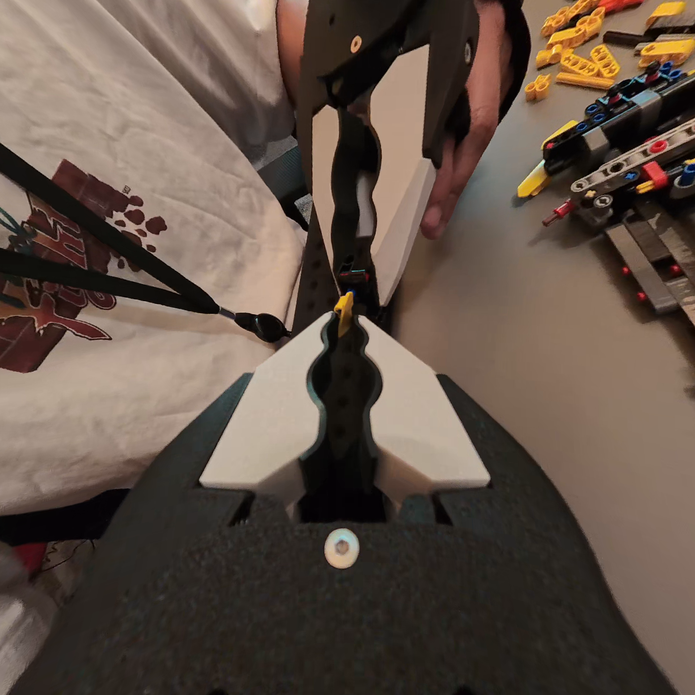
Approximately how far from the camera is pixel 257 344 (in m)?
0.293

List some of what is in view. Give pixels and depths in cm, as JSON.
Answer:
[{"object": "model", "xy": [639, 158], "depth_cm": 14.7}]

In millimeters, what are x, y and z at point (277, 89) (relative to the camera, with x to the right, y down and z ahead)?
(-78, -285, 323)

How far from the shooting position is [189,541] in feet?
0.177

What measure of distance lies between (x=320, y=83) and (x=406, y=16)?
0.051 meters

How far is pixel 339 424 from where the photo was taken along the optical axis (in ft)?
0.697

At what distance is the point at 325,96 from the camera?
0.484 ft

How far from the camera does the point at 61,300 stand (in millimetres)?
206

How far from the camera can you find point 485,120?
5.48 inches

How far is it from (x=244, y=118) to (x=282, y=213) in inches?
4.33

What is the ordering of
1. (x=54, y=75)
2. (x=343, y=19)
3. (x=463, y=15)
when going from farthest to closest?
1. (x=54, y=75)
2. (x=343, y=19)
3. (x=463, y=15)

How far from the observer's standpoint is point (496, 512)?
58 mm

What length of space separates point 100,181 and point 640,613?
0.403m

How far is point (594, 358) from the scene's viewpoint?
156mm

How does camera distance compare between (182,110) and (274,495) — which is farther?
(182,110)

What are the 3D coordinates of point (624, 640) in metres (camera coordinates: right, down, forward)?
(0.041, 0.043, 0.043)

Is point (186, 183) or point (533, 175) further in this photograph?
point (186, 183)

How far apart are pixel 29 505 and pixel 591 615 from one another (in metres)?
0.309
